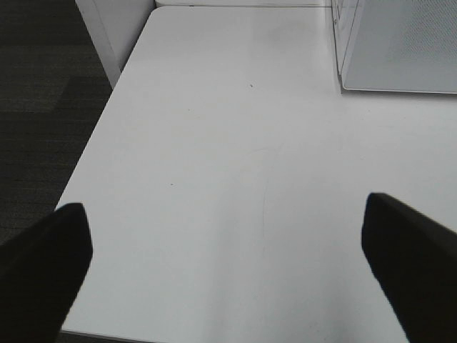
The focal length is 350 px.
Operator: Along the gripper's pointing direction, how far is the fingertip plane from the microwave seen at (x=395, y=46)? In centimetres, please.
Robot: about 35.6 centimetres
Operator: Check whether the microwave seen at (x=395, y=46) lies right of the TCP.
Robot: yes
